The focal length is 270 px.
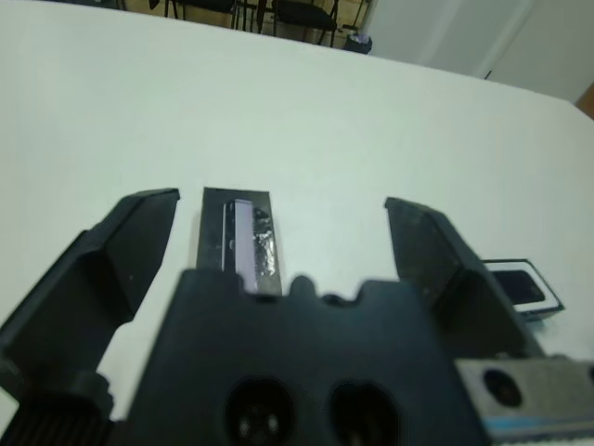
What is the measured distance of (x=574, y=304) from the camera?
0.866 feet

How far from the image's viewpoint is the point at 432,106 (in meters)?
0.487

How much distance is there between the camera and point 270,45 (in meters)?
0.510

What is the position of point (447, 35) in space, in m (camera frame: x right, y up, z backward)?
(1.393, 1.601, -2.283)

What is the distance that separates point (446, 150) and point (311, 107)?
0.692 ft

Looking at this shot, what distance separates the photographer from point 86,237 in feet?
0.244

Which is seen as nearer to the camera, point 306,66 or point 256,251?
point 256,251

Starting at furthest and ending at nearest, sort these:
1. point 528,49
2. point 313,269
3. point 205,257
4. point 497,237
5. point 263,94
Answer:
point 528,49 > point 263,94 > point 497,237 > point 313,269 > point 205,257

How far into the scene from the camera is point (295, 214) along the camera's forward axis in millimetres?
267

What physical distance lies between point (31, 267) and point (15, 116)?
20.0 centimetres

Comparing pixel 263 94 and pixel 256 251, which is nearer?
pixel 256 251

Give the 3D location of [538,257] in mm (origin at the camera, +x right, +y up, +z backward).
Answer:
(284, -37, -299)

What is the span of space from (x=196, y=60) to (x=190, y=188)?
0.274 metres

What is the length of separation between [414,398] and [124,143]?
0.328 meters

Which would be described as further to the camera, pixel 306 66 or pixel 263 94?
pixel 306 66

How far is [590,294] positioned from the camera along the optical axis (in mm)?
277

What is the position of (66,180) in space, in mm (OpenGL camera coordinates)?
(-194, 39, -243)

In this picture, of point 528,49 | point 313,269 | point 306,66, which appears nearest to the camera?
point 313,269

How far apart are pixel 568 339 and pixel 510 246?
103 millimetres

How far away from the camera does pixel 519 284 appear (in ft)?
0.757

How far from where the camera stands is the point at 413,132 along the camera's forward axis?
1.369 feet

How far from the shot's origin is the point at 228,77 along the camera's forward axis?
0.410 metres

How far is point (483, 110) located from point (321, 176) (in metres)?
0.436
